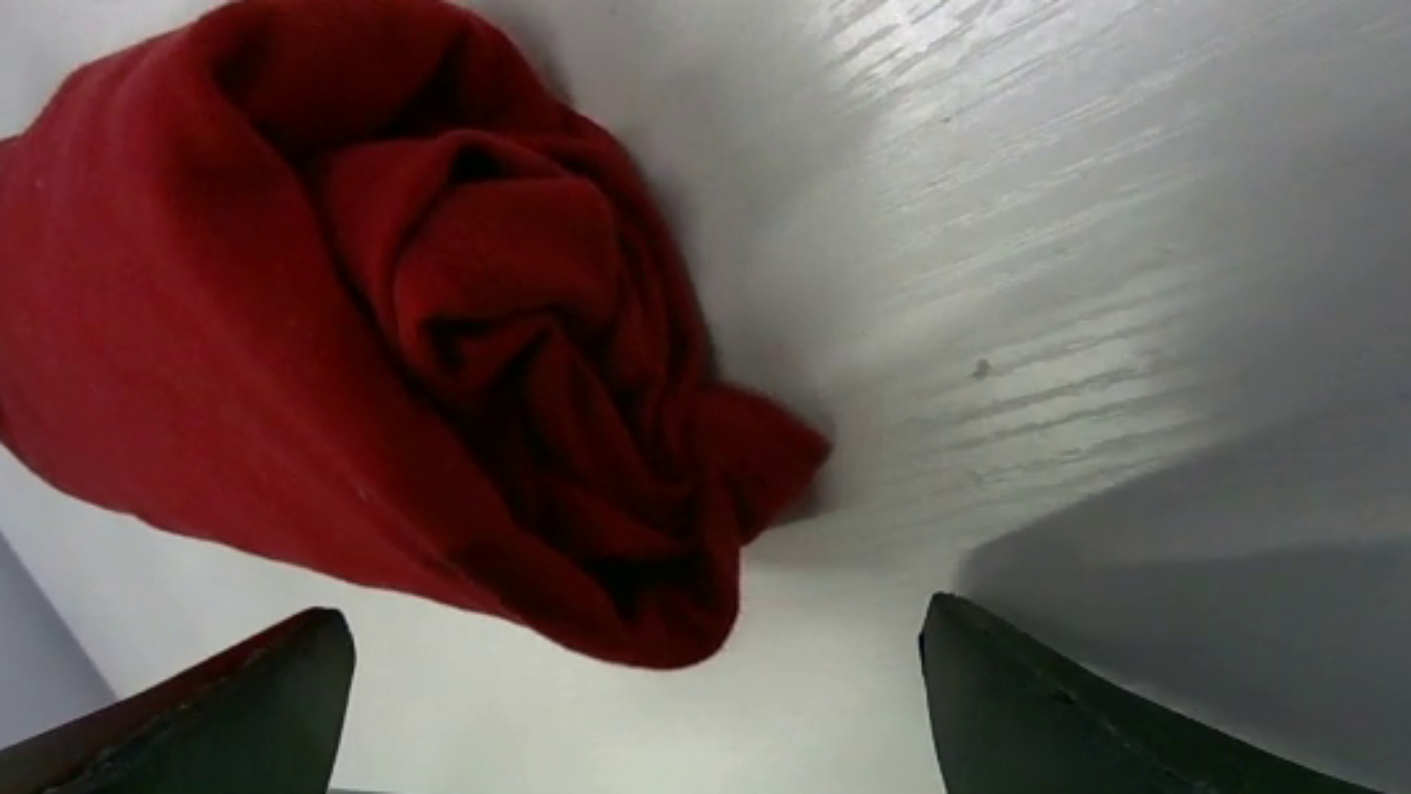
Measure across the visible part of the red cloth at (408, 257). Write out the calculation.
Actual span ≈ 8.3 cm
Opposite edges: (317, 567), (479, 18)
Apparent span = √((479 − 317)² + (567 − 18)²) = 572 px
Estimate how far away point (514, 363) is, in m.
0.134
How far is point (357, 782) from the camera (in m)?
0.404
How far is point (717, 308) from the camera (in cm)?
15.7
